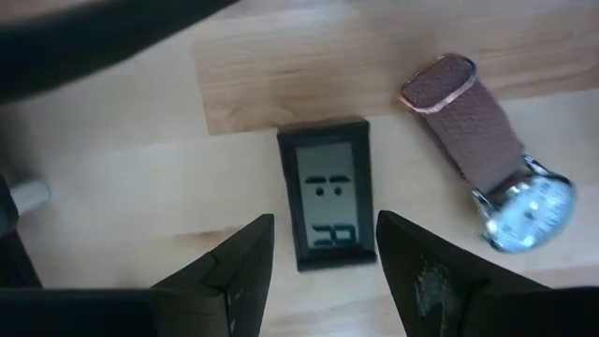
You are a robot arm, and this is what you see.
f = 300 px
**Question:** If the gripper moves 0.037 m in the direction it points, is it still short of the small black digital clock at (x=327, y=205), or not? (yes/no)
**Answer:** No

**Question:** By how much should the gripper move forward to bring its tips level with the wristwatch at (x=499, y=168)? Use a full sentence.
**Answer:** Along the tool axis, the wristwatch at (x=499, y=168) sits beyond the tool tip by 0.5 in.

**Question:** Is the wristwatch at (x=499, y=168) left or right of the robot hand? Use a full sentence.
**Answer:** In this image, the wristwatch at (x=499, y=168) sits on the gripper's right.

